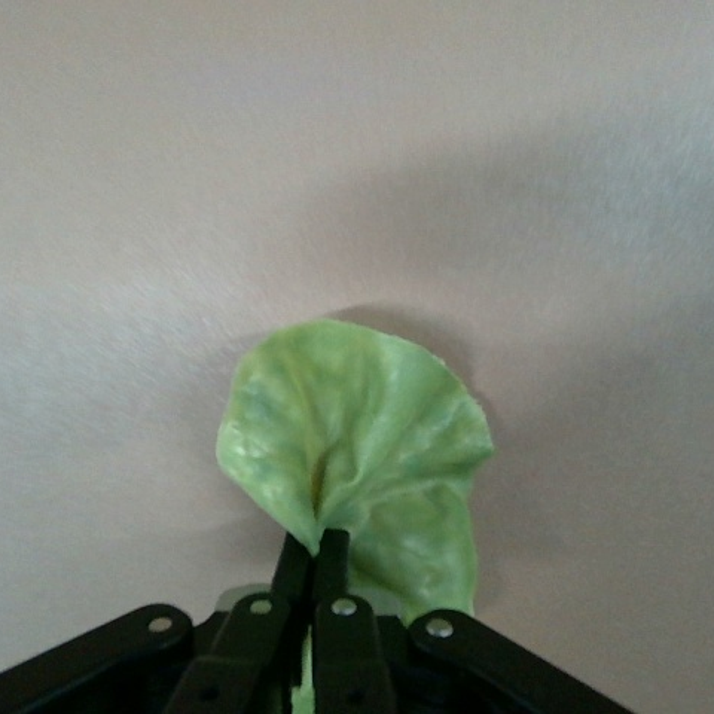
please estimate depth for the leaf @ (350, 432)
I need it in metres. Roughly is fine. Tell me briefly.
The camera sees the leaf @ (350, 432) at a depth of 0.15 metres.
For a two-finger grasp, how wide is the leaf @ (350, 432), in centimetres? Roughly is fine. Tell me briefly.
In reality, the leaf @ (350, 432) is 8 centimetres wide.
